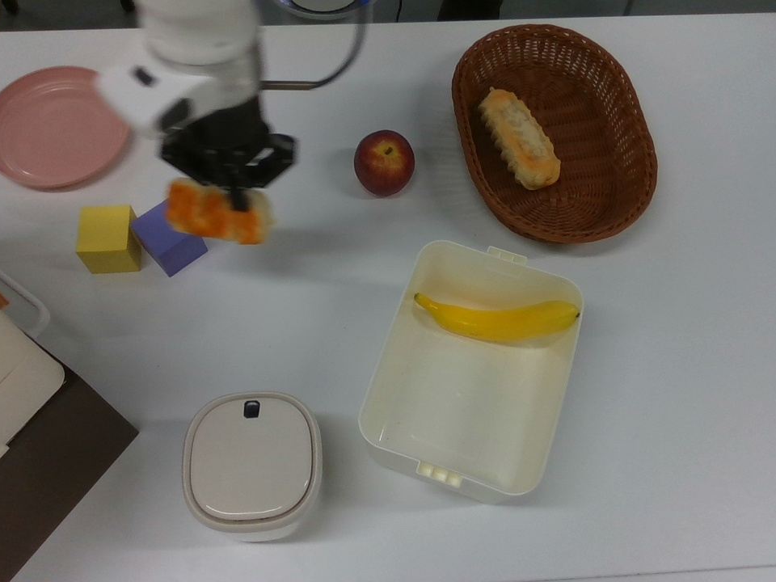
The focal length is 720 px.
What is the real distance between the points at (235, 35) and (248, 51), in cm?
2.2
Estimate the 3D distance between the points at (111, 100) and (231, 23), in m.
0.108
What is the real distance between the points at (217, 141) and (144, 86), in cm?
8.7
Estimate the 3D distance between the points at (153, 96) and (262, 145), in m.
0.135
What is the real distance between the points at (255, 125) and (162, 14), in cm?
14.7
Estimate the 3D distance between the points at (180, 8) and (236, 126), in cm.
13.0
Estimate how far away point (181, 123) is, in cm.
60.3
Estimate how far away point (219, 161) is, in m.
0.672
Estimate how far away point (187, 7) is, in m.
0.482
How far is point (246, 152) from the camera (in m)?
0.658
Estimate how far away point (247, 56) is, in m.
0.547
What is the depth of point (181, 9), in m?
0.482
